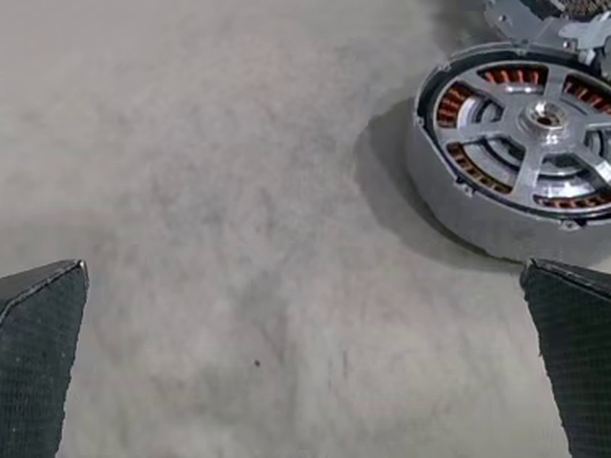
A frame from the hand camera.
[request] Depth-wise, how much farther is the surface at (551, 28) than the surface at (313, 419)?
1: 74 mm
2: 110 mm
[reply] 1
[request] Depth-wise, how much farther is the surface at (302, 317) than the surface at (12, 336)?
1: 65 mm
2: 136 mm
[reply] 2
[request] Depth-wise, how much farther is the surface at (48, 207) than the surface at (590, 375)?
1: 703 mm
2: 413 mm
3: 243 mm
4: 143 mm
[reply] 4
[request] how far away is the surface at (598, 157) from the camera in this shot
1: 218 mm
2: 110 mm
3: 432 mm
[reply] 1
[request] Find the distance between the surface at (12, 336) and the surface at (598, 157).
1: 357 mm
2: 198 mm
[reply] 2
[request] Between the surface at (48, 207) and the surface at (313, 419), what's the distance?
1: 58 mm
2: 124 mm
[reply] 2
